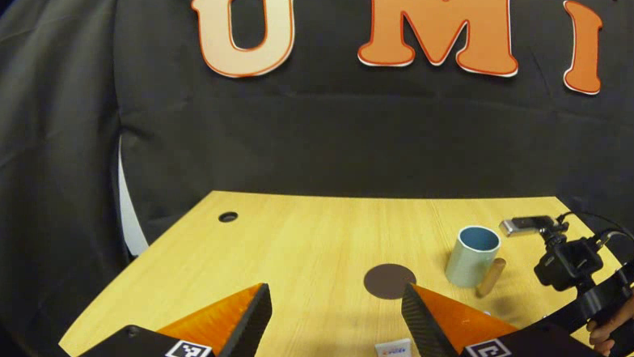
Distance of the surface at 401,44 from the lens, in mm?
Around 428 mm

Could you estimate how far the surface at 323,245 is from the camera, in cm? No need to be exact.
Around 48 cm

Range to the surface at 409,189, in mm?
Around 606 mm

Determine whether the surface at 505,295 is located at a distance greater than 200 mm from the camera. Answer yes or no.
Yes

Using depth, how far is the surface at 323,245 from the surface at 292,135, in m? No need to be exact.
Around 0.29 m

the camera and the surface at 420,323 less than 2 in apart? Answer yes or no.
No

